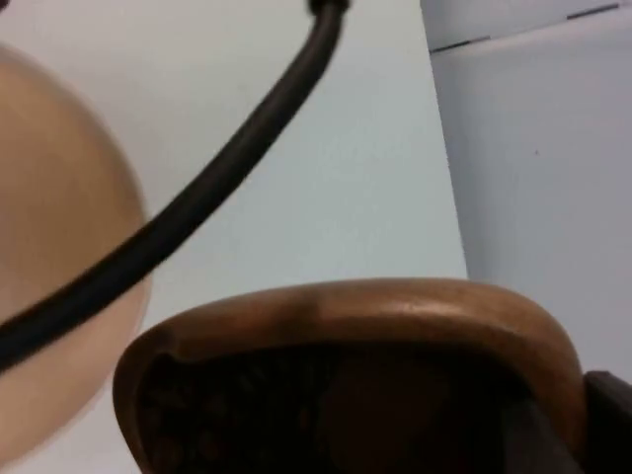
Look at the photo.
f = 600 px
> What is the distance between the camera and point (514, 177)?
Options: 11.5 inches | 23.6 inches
23.6 inches
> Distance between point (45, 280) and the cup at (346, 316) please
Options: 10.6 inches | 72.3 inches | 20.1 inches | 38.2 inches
10.6 inches
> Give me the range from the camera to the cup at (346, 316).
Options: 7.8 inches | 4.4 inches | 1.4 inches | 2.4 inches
4.4 inches
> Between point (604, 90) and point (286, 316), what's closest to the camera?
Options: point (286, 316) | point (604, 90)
point (286, 316)
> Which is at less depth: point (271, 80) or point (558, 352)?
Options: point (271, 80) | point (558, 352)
point (558, 352)
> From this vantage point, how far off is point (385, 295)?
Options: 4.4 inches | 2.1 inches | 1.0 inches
4.4 inches
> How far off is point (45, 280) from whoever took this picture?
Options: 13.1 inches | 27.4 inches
13.1 inches
